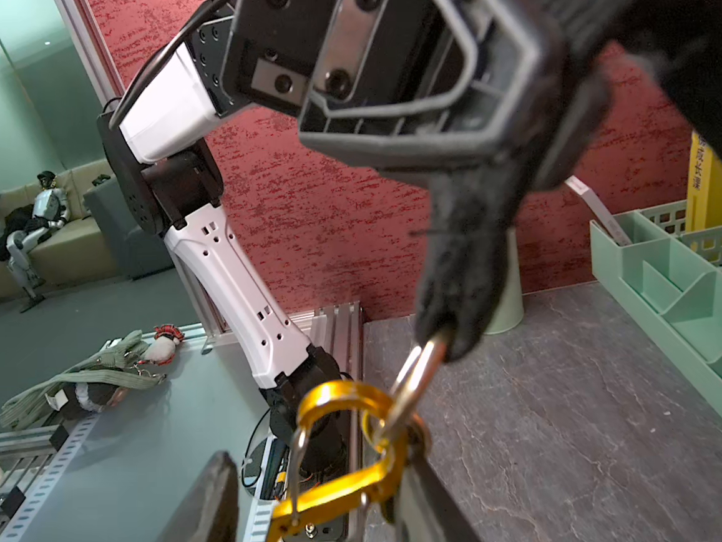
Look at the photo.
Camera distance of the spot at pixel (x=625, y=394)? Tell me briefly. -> 540 mm.
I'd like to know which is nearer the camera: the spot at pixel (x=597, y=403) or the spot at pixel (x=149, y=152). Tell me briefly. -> The spot at pixel (x=149, y=152), it seems.
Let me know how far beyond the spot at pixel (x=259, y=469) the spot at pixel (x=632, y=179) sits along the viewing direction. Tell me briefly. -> Around 155 mm, I think.
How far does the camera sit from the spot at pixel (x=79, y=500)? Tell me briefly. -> Estimated at 575 mm.
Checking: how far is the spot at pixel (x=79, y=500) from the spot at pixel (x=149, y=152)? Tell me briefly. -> About 499 mm apart.
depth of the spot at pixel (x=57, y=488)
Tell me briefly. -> Estimated at 600 mm.
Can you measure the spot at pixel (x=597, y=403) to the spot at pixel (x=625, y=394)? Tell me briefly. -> Roughly 33 mm.
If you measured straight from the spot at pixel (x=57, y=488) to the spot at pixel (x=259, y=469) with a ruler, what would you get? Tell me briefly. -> ~333 mm
